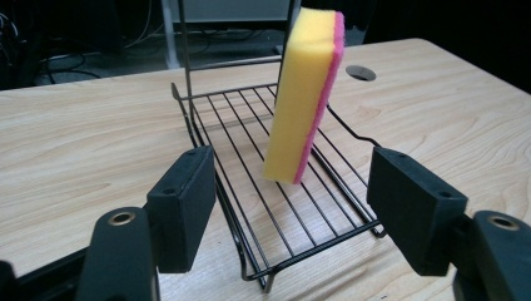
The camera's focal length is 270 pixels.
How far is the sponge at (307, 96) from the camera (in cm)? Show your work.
Real span ~ 3.0 cm
Edges: (278, 89), (328, 101)
Span in the image = sqrt((328 - 278)**2 + (101 - 89)**2) = 51 px
Depth = focal length * real span / span in the image = 270 * 3.0 / 51 = 15.9 cm
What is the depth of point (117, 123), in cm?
28.8
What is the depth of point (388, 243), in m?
0.225
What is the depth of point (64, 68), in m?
1.450
